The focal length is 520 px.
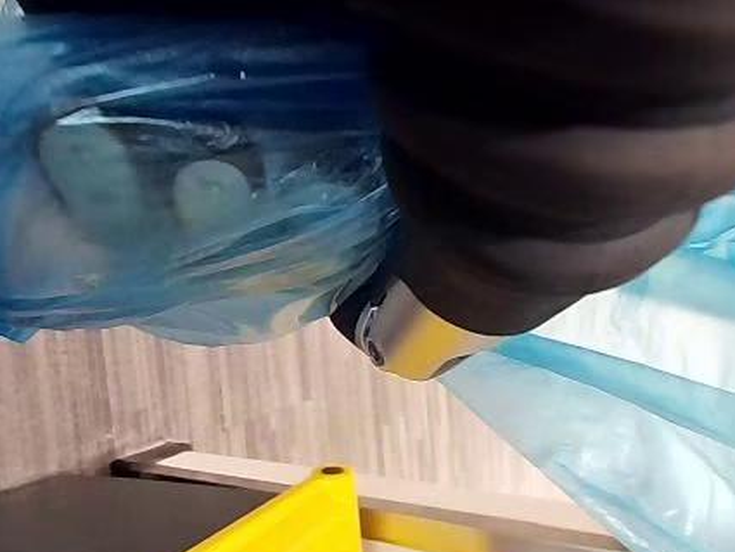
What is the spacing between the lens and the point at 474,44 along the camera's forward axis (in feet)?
0.192

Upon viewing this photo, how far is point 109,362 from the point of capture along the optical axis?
71.3 centimetres

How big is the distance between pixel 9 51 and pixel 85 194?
0.029 meters

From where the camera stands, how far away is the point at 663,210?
7.2cm

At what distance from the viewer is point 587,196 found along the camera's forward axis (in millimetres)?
75

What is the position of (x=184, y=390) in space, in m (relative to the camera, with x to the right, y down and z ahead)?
(-0.292, 0.181, 0.811)

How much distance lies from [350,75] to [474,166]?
0.029 meters

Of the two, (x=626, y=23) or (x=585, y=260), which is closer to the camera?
(x=626, y=23)

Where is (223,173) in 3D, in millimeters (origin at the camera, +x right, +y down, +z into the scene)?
(-29, -20, 103)

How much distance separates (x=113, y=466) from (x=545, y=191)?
79.5 cm

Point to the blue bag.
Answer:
(87, 215)

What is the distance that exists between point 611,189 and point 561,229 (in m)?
0.013

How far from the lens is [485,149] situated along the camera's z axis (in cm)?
7.7

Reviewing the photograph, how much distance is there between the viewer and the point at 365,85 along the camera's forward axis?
0.087 metres

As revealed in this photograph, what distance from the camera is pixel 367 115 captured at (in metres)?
0.095

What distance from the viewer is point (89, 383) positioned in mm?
687
